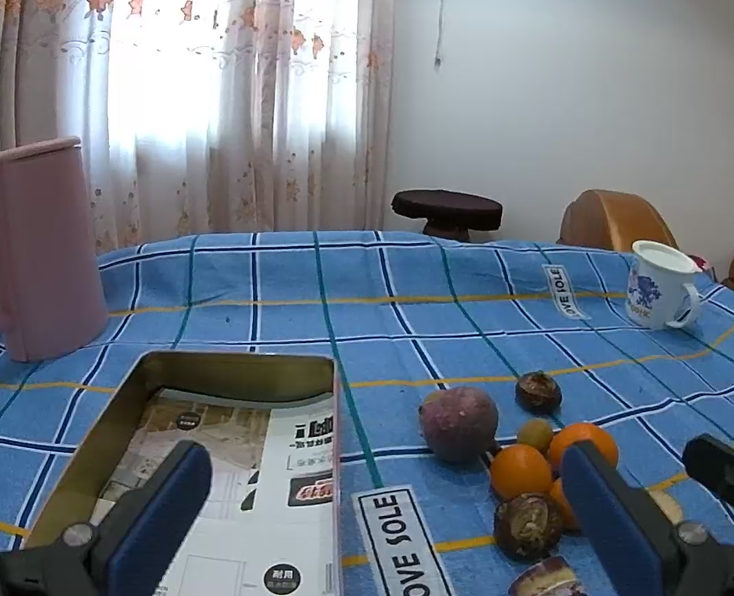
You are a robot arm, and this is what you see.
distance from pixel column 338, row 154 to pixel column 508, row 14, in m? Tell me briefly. Going straight from pixel column 338, row 154 to pixel column 508, row 14 covers 1.442 meters.
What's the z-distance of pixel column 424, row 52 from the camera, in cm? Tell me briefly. Measured from the camera, pixel column 424, row 52 is 237.3 centimeters away.
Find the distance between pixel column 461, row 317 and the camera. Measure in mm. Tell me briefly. Relative to the camera, pixel column 461, row 317 sits at a depth of 464 millimeters.
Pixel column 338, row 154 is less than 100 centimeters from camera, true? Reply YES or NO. NO.
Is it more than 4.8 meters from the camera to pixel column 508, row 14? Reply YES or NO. NO.
